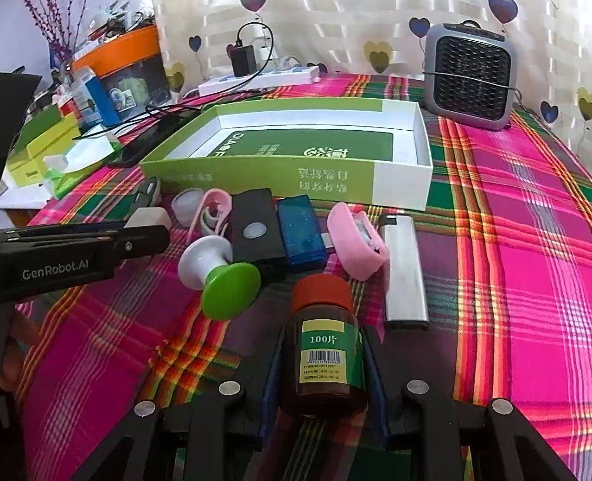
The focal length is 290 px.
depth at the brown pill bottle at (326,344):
0.091m
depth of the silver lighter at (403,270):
0.137m
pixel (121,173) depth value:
0.315m
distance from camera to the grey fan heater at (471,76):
0.247m
